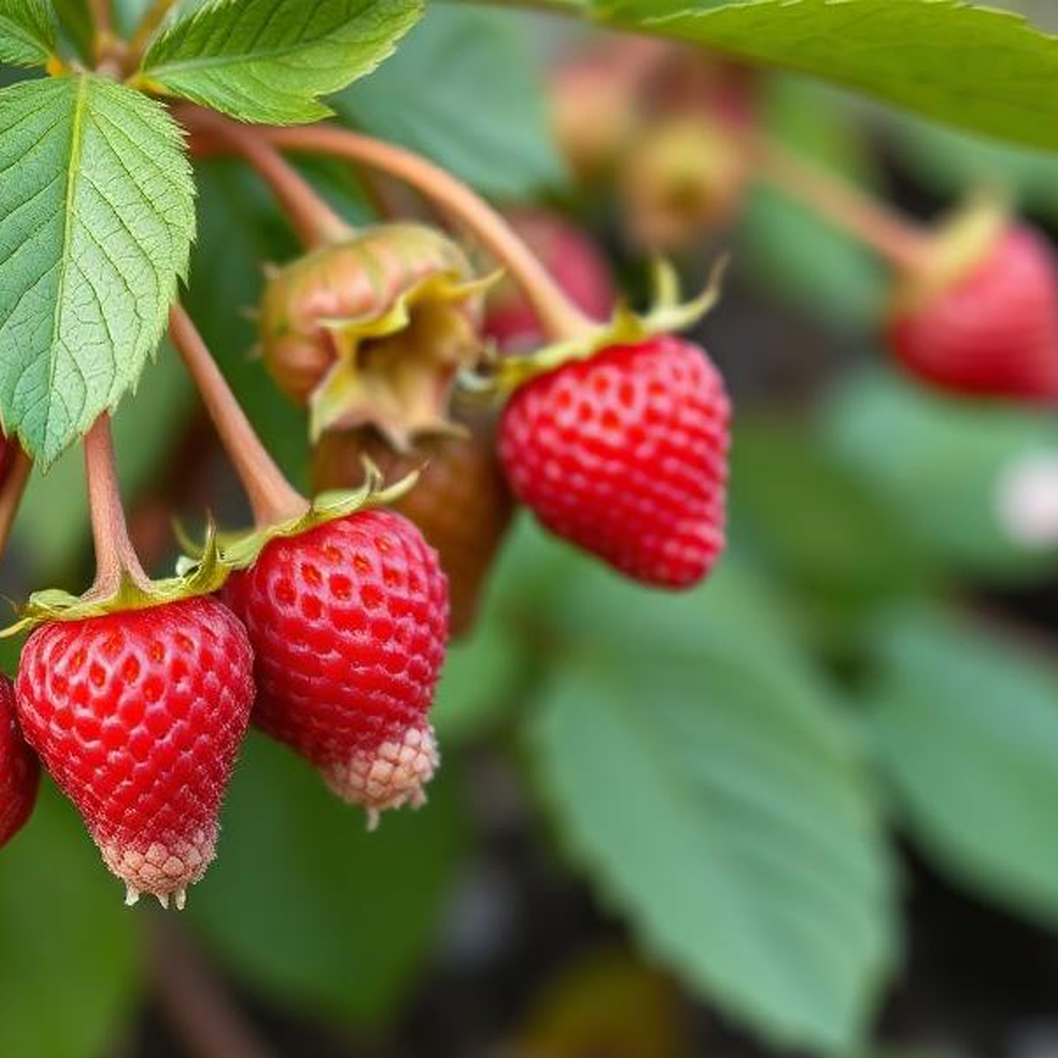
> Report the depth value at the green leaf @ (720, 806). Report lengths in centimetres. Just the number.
32.2
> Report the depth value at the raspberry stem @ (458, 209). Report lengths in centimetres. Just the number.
22.3
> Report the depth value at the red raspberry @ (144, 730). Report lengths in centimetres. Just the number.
19.8
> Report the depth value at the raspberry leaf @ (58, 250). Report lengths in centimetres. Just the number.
20.4
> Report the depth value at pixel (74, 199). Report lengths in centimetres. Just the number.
20.5
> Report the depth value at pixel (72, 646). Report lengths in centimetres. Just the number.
20.0
